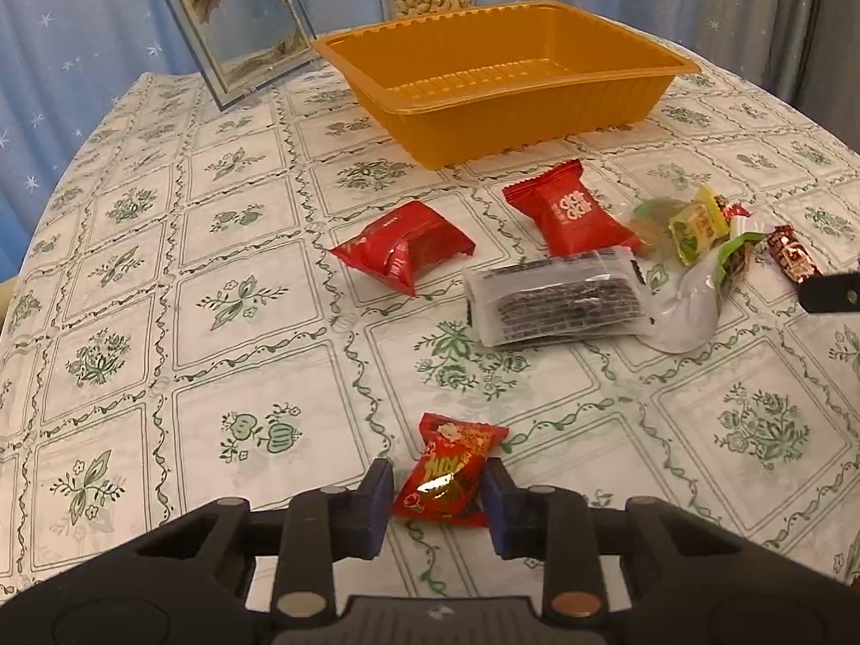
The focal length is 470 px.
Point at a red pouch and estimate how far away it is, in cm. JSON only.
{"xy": [411, 240], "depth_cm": 21.3}
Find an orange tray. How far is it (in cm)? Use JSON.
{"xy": [576, 83], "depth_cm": 26.0}
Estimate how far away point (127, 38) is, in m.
0.510
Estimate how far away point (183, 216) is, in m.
0.302
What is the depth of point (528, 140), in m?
0.313
